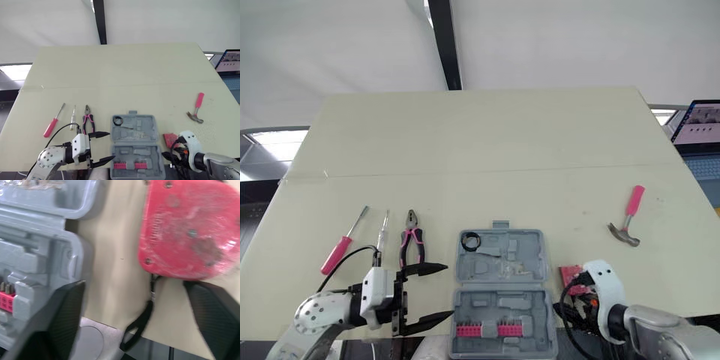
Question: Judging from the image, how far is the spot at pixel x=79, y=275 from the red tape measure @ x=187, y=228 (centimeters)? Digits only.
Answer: 7.5

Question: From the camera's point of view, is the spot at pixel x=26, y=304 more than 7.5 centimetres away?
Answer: yes

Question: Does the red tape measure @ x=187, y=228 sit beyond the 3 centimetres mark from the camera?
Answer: yes

